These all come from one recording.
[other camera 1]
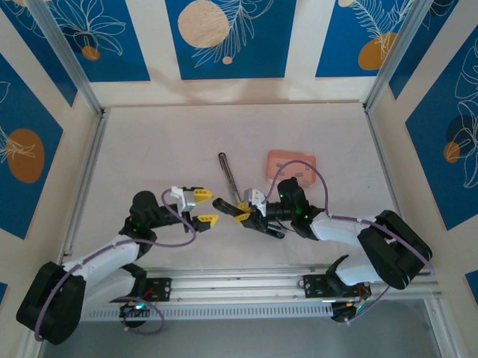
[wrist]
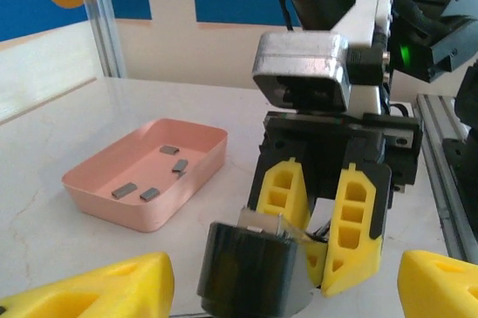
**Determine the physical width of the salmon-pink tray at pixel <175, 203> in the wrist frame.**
Something like 0.194 meters.

